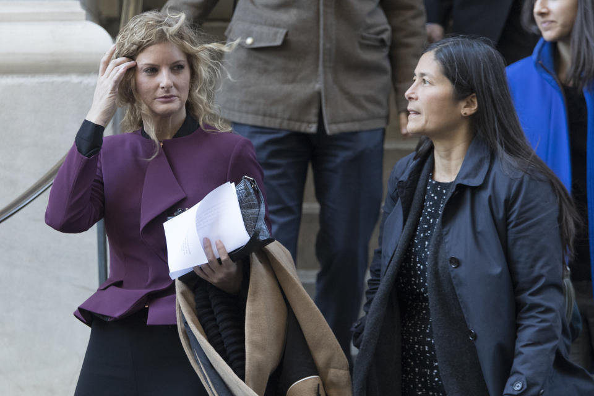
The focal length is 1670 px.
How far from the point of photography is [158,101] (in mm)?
4879

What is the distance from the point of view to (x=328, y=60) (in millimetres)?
6977

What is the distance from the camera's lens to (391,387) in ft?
17.1

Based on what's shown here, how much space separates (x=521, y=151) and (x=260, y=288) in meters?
1.03

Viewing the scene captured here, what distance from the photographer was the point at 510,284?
478cm

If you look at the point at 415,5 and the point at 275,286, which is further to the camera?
the point at 415,5

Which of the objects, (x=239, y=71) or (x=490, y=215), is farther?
(x=239, y=71)

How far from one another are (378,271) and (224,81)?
183 cm

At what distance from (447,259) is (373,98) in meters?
2.33

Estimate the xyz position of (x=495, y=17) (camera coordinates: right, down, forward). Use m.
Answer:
(0.90, -0.82, 7.59)

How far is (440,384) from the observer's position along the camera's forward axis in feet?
16.7

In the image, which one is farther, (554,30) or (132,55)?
(554,30)

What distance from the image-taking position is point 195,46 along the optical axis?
5055mm

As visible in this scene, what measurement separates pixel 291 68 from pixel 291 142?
1.01 feet

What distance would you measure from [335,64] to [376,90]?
0.29 metres

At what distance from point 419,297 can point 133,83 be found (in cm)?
113

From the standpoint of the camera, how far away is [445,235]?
195 inches

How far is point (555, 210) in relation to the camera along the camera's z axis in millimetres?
4883

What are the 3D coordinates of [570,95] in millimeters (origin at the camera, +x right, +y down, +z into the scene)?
(1081, -405, 6609)

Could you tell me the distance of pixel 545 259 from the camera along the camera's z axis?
4.74m

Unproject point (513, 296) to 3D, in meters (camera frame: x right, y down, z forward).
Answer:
(0.62, 0.28, 4.81)
